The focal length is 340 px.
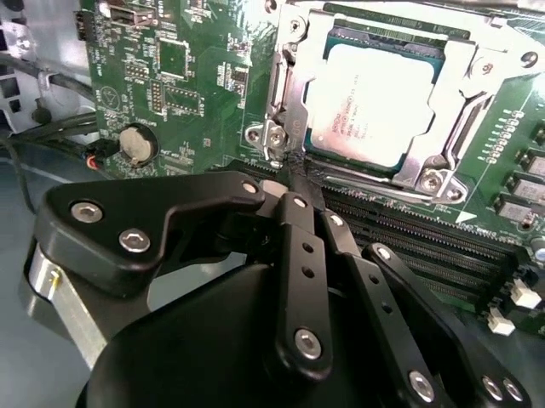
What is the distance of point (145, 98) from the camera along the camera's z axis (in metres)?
0.174

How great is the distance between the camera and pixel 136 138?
0.596 feet

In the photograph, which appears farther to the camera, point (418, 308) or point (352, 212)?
point (352, 212)

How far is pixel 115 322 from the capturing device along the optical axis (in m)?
0.065

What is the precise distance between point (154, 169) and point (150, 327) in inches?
5.91

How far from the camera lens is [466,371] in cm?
7.8

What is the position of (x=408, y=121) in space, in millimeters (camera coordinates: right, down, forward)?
(53, -32, 130)

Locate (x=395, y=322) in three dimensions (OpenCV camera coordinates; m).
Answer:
(0.029, 0.028, 0.079)

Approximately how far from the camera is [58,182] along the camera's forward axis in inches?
8.54

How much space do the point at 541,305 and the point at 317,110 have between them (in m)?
0.141

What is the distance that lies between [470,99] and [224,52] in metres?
0.101

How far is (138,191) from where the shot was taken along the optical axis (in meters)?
0.085

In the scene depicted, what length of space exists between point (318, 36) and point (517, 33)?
66mm

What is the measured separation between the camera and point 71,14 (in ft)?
0.591

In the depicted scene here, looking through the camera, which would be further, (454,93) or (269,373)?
(454,93)

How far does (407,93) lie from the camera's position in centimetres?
12.5

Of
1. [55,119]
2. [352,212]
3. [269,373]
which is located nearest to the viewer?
[269,373]

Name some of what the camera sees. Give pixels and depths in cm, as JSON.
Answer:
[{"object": "thin silvery metal cpu cover", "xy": [436, 153], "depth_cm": 13.4}, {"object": "green motherboard", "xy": [186, 76], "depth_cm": 16.0}]
